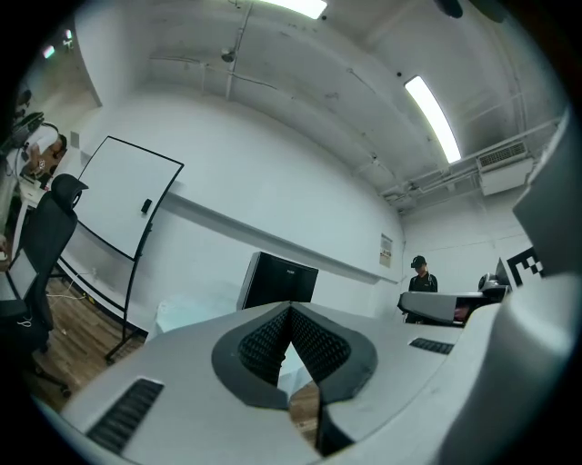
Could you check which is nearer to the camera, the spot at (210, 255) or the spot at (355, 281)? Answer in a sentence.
Between the spot at (355, 281) and the spot at (210, 255), the nearer to the camera turns out to be the spot at (210, 255).
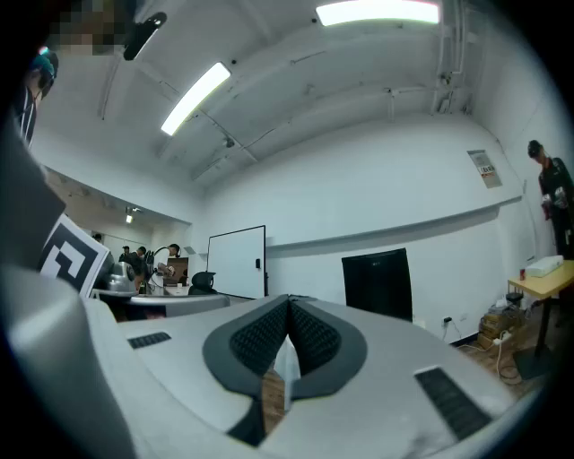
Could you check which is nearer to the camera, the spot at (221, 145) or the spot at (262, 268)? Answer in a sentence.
Between the spot at (262, 268) and the spot at (221, 145), the nearer to the camera turns out to be the spot at (262, 268).
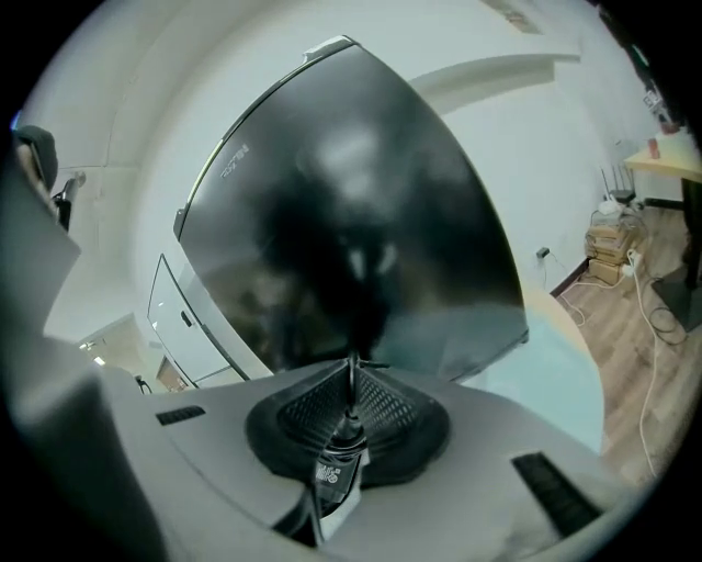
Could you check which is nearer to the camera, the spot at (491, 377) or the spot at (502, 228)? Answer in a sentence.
Between the spot at (502, 228) and the spot at (491, 377), the nearer to the camera turns out to be the spot at (502, 228).
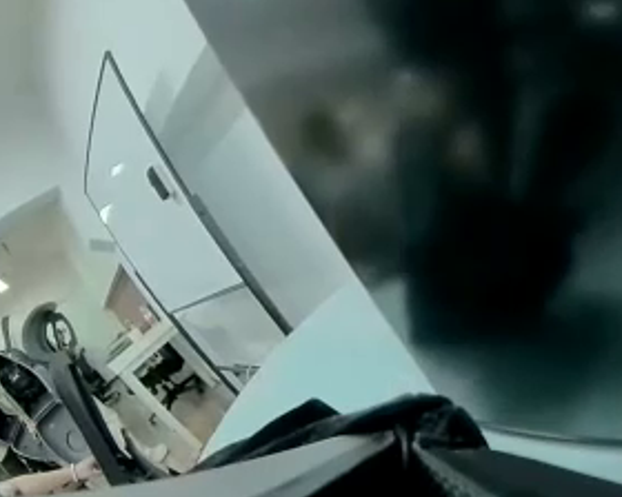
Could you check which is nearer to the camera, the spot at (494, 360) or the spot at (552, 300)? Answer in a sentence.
Between the spot at (552, 300) and the spot at (494, 360), the nearer to the camera turns out to be the spot at (552, 300).
